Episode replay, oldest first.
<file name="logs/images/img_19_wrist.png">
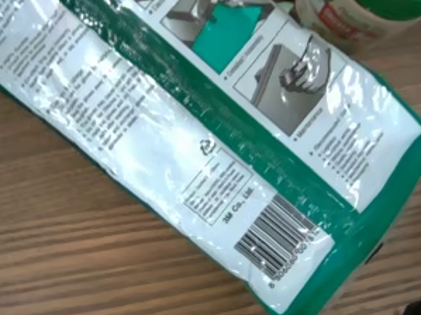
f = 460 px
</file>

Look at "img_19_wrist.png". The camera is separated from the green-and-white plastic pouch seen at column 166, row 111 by 225 mm.
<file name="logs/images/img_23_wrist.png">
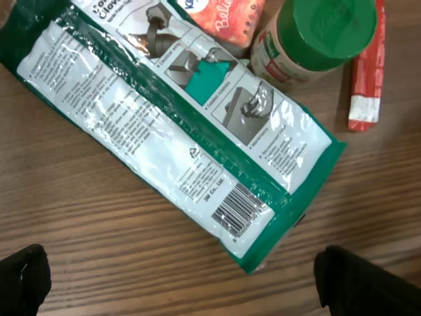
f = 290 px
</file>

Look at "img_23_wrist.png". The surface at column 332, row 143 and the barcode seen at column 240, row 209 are 98 mm apart.
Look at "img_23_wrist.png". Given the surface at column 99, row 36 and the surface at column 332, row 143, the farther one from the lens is the surface at column 332, row 143.
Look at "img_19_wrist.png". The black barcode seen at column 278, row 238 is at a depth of 238 mm.
